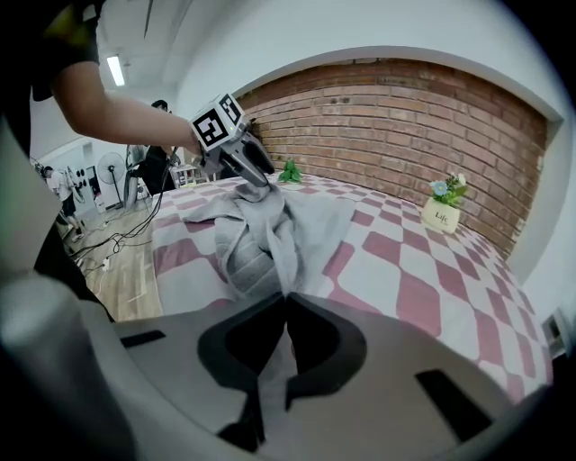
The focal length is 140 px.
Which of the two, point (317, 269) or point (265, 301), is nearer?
point (265, 301)

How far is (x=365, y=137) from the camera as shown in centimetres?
55.0

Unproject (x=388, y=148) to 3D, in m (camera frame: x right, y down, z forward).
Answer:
(0.471, -0.373, 0.502)

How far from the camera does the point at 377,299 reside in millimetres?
121

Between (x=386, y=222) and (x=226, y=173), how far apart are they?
1.284 metres

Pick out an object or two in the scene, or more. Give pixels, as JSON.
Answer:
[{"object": "towel", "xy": [269, 234]}]

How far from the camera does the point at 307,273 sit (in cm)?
14.8

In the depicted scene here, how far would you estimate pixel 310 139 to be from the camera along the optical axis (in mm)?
753

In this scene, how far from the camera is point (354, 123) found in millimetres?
557

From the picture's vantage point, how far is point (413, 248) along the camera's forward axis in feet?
0.669

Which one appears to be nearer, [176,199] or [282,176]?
[176,199]

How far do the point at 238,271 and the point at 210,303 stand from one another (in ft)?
0.151

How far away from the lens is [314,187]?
0.530m

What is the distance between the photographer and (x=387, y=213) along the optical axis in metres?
0.345

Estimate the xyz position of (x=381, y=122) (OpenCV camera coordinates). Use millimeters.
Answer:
(439, -499, 472)

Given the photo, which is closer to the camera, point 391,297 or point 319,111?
point 391,297

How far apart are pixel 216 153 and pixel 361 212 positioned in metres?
0.362

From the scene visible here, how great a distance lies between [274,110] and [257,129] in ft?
0.769
